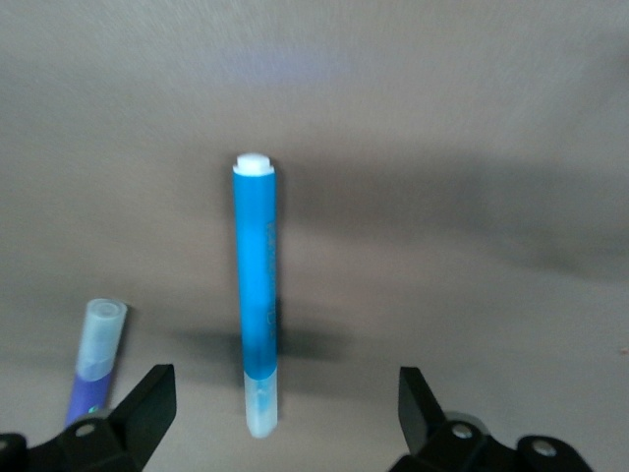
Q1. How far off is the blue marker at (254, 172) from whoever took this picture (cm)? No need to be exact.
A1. 14

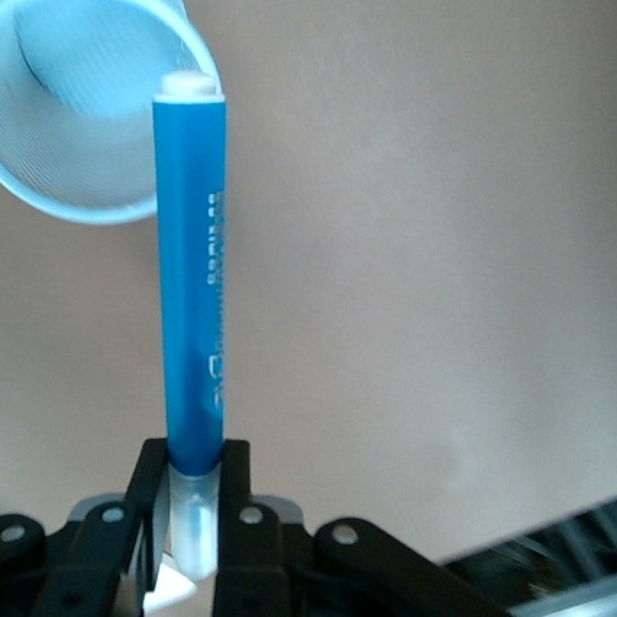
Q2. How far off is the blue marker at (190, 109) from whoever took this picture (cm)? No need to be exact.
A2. 11

